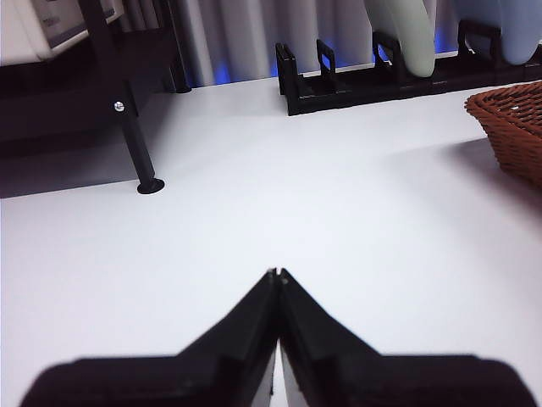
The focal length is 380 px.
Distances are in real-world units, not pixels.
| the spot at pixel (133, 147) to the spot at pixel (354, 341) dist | 13.8 inches |
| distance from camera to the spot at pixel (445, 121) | 19.3 inches |
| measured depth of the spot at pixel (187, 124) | 23.0 inches |
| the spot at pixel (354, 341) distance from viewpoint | 3.3 inches |
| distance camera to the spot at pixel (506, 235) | 11.7 inches |
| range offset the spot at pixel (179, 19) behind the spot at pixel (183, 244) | 14.6 inches |
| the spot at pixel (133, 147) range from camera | 15.1 inches |
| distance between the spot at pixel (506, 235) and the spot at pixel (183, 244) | 10.2 inches |
